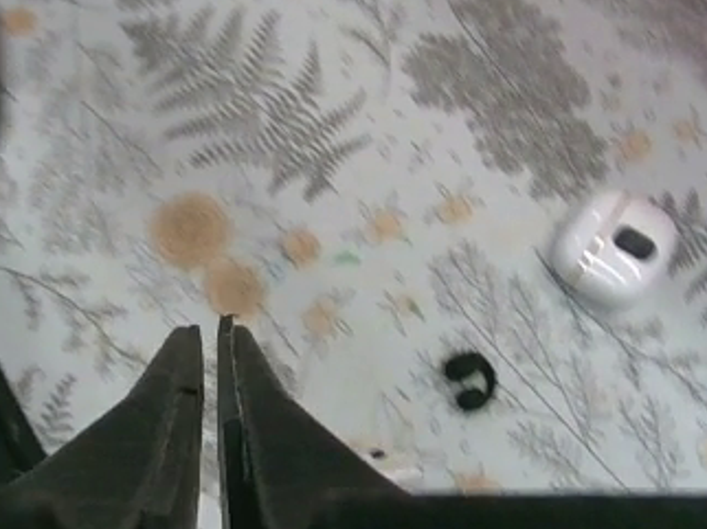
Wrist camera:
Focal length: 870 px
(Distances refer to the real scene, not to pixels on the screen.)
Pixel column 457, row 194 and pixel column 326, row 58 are 10.5 centimetres apart.
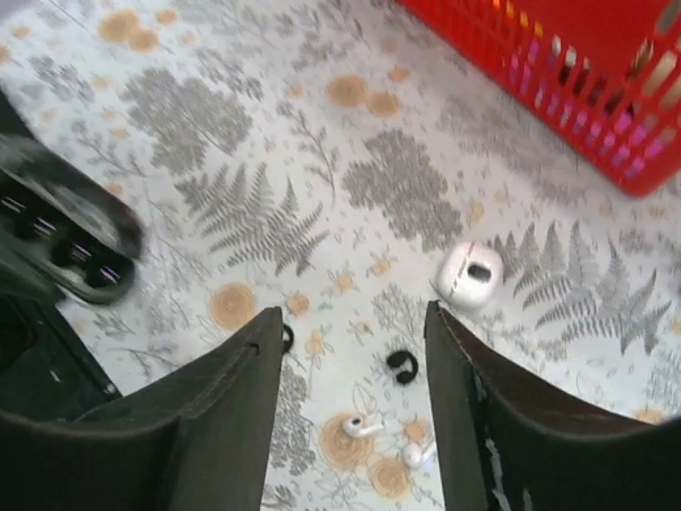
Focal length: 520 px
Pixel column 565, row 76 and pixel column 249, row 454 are 39.5 centimetres apart.
